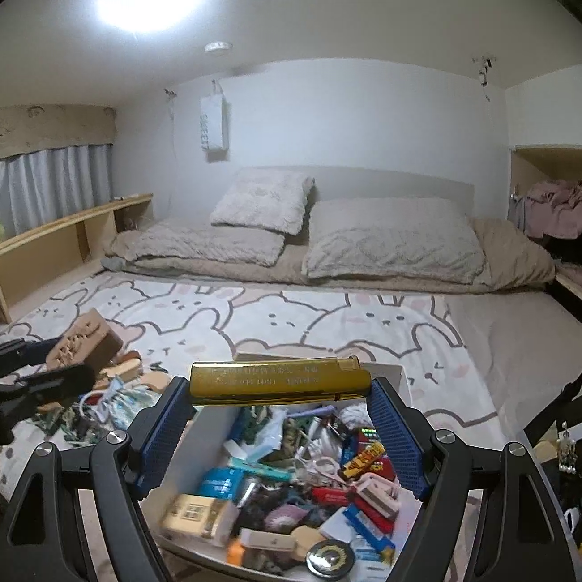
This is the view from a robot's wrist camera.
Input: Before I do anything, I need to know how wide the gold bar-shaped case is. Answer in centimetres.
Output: about 1.9 cm
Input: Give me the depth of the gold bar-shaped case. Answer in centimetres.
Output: about 11.4 cm
